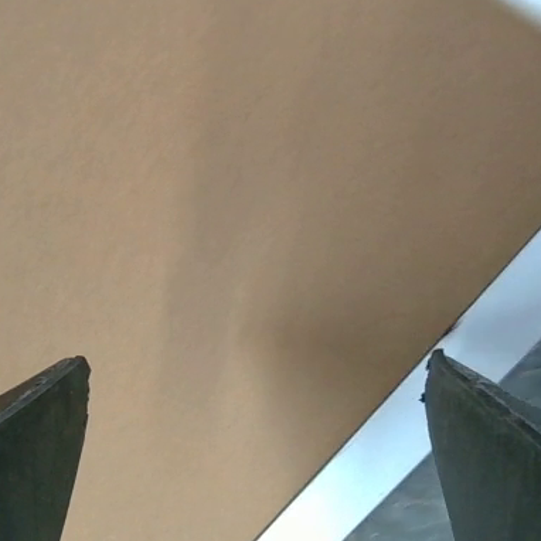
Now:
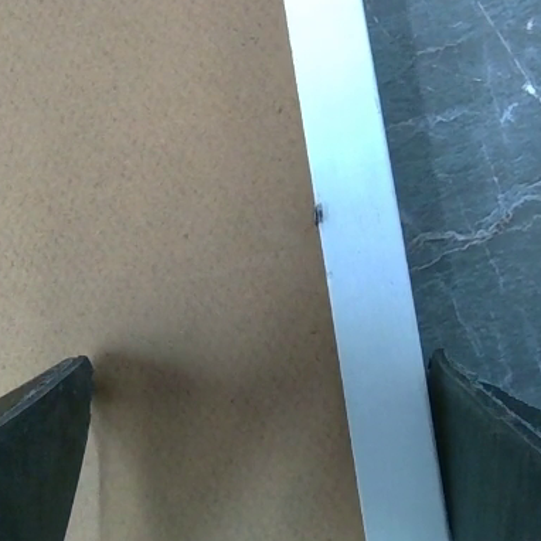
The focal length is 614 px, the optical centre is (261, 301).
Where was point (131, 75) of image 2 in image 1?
hidden
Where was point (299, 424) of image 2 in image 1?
out of view
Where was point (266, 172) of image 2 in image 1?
out of view
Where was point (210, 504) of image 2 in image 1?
out of view
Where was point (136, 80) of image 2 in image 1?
hidden
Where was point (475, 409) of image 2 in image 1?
on the gripper
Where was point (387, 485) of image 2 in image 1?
out of view
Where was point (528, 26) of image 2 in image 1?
out of view
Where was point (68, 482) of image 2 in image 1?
on the gripper
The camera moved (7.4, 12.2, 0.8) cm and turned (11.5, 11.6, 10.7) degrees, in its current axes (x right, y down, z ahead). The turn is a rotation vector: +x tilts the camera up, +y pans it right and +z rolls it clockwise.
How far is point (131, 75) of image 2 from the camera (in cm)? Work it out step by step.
Match in image 1: hidden, so can't triangulate
Estimated depth ≈ 15.9 cm
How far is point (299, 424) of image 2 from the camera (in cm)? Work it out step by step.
Match in image 1: out of view, so can't triangulate
Estimated depth ≈ 14.8 cm
